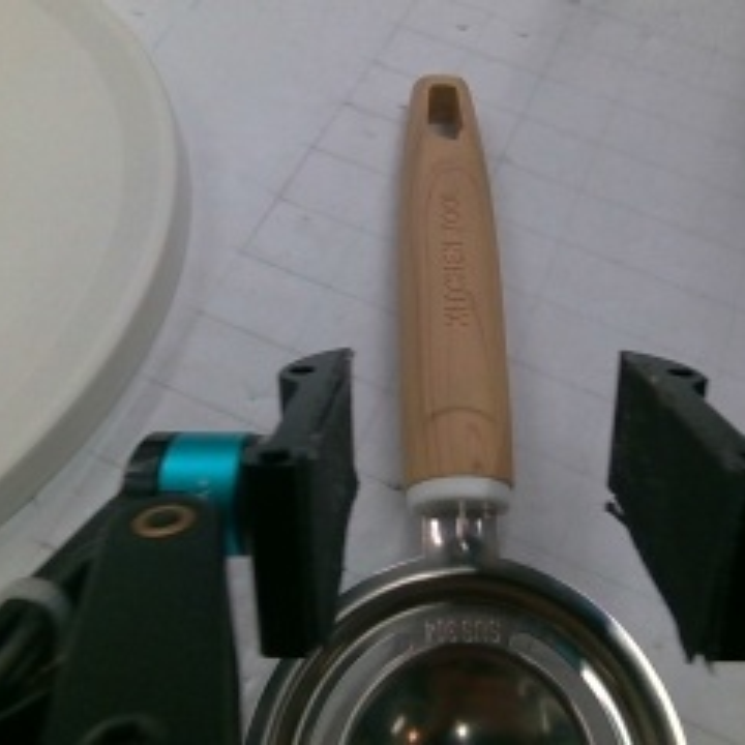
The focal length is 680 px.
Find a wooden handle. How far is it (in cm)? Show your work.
Pixel: (454, 324)
Edges: (401, 282), (498, 282)
Apparent span = 498 − 401 = 97 px
Actual span ≈ 2.1 cm
Depth = focal length × actual span / apparent span = 680 × 2.1 / 97 = 14.7 cm
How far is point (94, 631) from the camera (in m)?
0.05
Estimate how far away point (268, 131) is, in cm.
18.5
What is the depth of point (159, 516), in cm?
6.9
